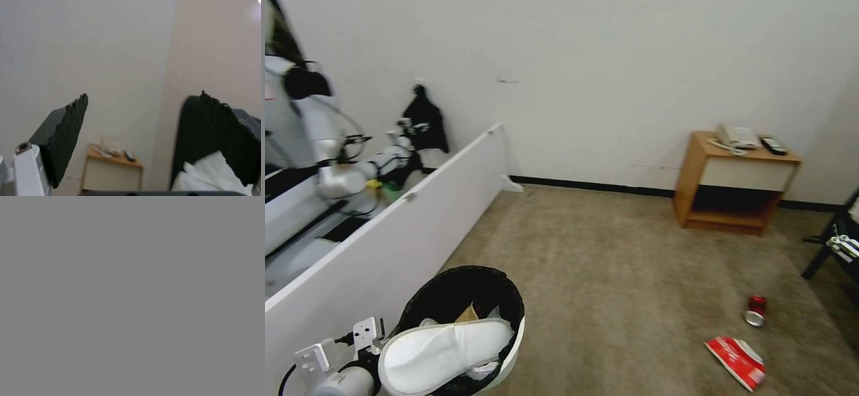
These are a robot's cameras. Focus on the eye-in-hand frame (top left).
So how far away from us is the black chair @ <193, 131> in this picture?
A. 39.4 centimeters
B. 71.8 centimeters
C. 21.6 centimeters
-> B
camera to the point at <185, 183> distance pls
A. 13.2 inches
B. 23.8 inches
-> B
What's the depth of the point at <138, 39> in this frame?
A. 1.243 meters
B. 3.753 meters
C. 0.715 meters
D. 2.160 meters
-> A
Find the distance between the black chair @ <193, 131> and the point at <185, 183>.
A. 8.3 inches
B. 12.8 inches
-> A
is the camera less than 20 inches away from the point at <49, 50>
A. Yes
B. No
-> B
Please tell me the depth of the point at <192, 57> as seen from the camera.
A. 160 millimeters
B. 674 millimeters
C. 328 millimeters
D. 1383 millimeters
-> D
